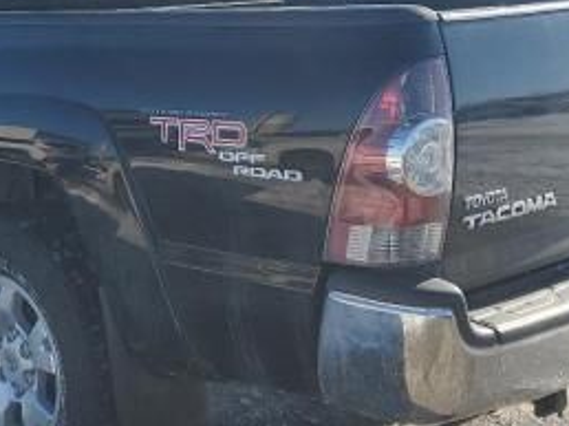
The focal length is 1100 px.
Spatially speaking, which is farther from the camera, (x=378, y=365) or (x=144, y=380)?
(x=144, y=380)

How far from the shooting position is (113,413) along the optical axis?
3112mm

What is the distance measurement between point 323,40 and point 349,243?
1.49 ft

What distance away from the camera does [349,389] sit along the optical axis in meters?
2.51

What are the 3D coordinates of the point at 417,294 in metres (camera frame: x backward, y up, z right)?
(-2.42, -0.17, 0.28)

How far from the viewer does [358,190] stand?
2.43 meters

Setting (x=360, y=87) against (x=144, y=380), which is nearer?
(x=360, y=87)

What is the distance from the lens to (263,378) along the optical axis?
2.74 meters

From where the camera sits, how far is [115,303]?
296 cm

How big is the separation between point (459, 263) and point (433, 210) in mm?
183

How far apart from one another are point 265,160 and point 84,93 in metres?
0.62

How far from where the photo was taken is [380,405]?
98.1 inches

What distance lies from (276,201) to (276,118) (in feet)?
0.64

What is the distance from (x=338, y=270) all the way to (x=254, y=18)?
0.62 meters

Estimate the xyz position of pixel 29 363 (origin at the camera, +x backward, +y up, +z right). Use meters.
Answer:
(-3.30, -0.46, -0.78)

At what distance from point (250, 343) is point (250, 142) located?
0.50m

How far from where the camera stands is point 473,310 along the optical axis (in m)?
2.64

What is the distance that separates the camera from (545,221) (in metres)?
2.82

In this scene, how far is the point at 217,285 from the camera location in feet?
8.90

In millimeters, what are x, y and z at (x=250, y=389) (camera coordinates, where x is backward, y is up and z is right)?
(-4297, -684, -136)
